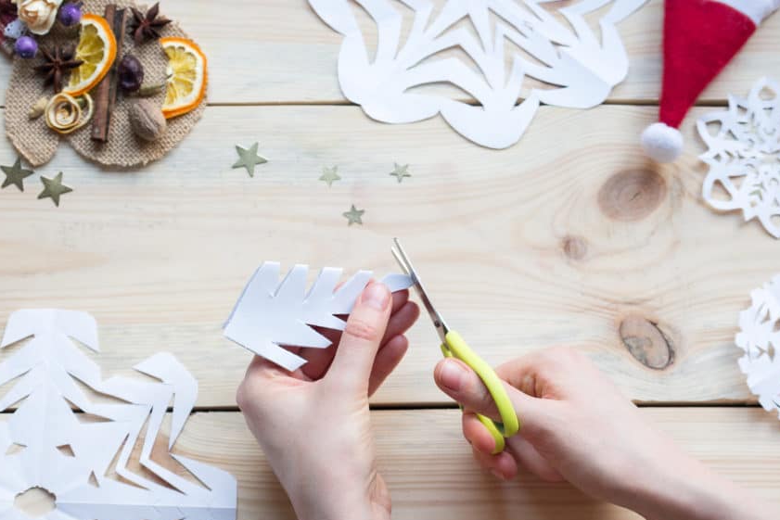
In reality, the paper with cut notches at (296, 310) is 0.056 meters wide.
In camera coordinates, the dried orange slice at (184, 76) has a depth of 0.712 meters.
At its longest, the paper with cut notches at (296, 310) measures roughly 0.104 meters.
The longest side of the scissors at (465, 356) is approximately 0.121 meters.
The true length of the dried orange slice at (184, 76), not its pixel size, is 0.047 meters.
